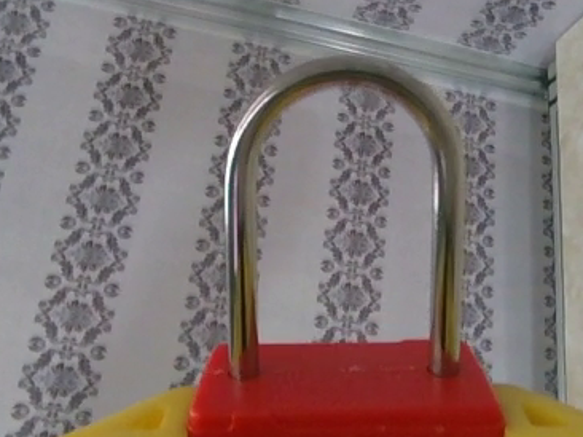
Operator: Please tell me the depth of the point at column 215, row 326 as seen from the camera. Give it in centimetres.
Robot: 64.0 centimetres
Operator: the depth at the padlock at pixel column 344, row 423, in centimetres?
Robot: 7.6 centimetres
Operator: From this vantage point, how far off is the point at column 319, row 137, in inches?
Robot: 28.3 inches
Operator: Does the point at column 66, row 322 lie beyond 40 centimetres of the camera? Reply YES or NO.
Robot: YES
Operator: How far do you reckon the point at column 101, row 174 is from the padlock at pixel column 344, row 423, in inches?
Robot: 24.4 inches
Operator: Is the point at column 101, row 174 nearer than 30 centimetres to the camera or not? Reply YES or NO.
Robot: NO
